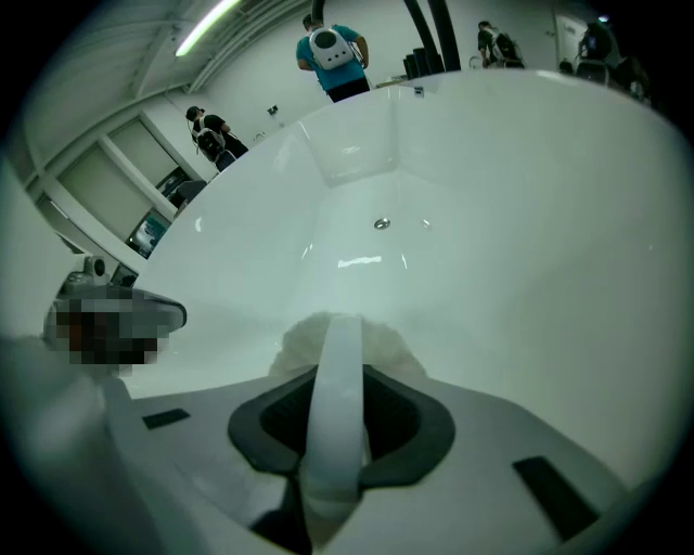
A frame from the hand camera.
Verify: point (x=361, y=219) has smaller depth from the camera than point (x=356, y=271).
no
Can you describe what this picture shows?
A wide-angle view shows a gripper over a glossy white basin or tub with a fluffy pale object by its tip, while several people wearing backpacks stand in the room beyond.
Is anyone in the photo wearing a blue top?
Yes, one person is.
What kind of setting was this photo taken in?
It was taken in a large indoor room with white walls and a bright strip light overhead.
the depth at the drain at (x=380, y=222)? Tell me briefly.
Somewhere near 64.2 cm.
